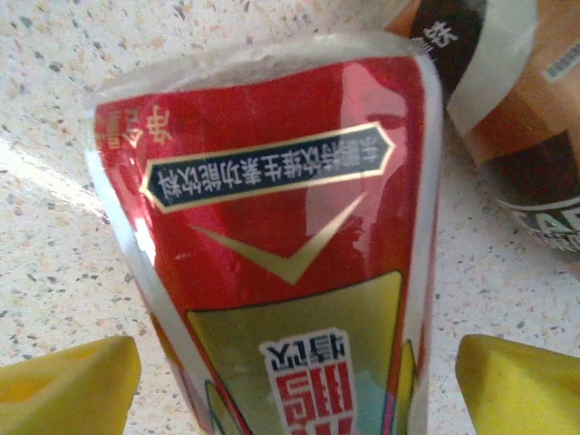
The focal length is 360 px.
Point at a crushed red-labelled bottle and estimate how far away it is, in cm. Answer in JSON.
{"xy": [281, 227], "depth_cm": 5.7}
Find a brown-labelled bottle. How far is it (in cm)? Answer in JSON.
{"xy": [517, 127], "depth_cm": 8.6}
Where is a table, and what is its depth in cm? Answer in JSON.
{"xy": [54, 136], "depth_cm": 10.7}
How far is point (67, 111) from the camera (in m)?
0.105
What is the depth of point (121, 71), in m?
0.104
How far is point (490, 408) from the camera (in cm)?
7.9
